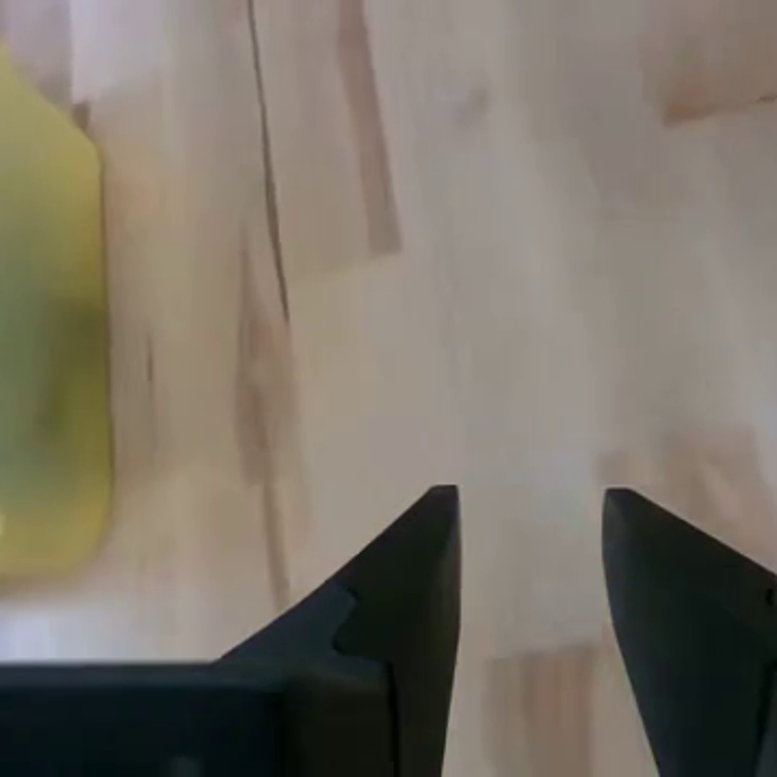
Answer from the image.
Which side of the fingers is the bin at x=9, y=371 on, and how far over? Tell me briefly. Measured left/right from the fingertips, the bin at x=9, y=371 sits 5.8 in to the left.
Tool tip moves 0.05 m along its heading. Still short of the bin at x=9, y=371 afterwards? yes
